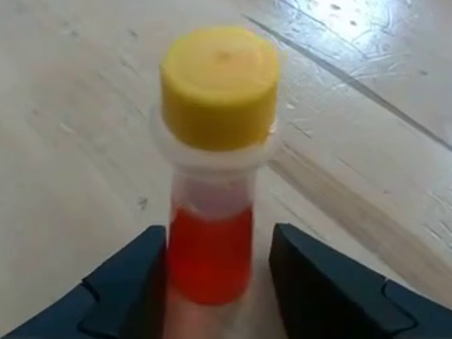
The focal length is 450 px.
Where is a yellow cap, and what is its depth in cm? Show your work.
Position in the image: (219, 69)
Opposite edges: (161, 89), (276, 89)
Span in pixels = 276 − 161 = 115 px
Physical span ≈ 2.0 cm
Distance = focal length × physical span / span in pixels = 450 × 2.0 / 115 = 7.8 cm
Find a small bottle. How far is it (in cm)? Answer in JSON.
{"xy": [212, 120], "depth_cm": 7.8}
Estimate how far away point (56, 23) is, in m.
0.143
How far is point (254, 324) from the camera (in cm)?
9.1
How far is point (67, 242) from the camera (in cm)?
10.0
